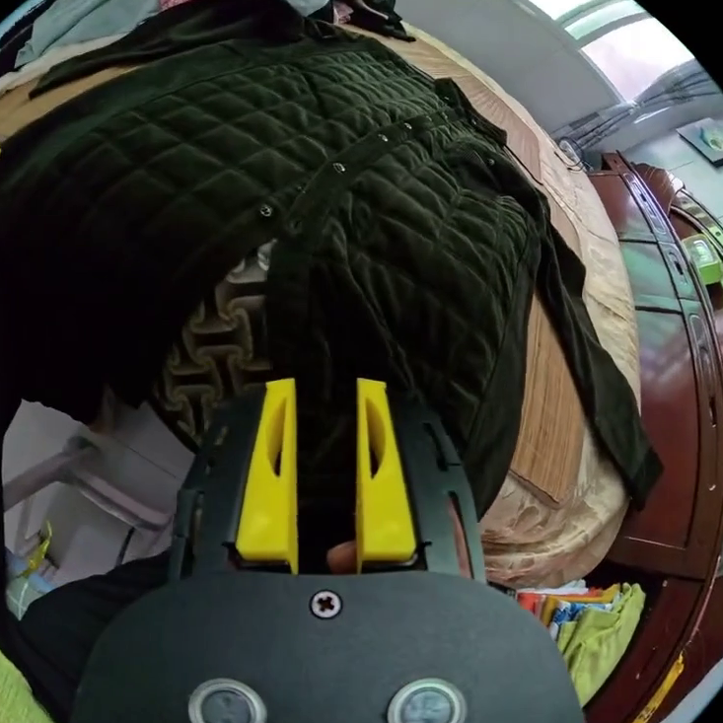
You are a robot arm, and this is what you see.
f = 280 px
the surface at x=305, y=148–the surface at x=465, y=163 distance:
26.6 centimetres
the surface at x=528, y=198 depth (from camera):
38.4 centimetres
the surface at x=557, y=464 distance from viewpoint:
32.3 centimetres
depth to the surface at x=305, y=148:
22.0 centimetres
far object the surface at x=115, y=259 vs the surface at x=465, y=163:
the surface at x=465, y=163
